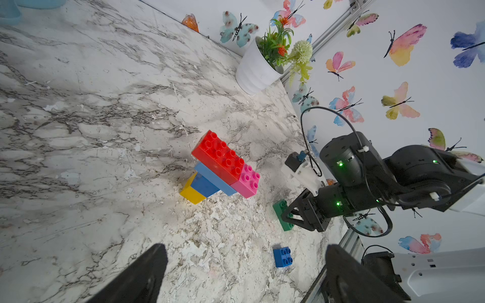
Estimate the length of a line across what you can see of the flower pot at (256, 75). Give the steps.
Real span ≈ 10.9 cm
Edge pixels: (239, 85), (265, 59)
Apparent span = √((265 - 239)² + (85 - 59)²) = 37 px
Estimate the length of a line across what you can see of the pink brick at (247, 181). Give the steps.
Real span ≈ 3.5 cm
Edge pixels: (240, 193), (255, 171)
Apparent span = √((255 - 240)² + (193 - 171)²) = 27 px
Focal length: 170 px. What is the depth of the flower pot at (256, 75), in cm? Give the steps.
Distance from the camera = focal length × real span / apparent span = 170 × 10.9 / 37 = 50.1 cm
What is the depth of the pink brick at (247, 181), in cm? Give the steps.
Distance from the camera = focal length × real span / apparent span = 170 × 3.5 / 27 = 22.0 cm
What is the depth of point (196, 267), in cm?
25.2
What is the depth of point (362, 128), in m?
0.693
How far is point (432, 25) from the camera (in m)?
0.547
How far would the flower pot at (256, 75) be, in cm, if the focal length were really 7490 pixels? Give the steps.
Distance from the camera = focal length × real span / apparent span = 7490 × 10.9 / 37 = 2206.5 cm
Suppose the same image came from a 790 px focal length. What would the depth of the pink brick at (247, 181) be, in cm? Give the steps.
Distance from the camera = focal length × real span / apparent span = 790 × 3.5 / 27 = 102.4 cm
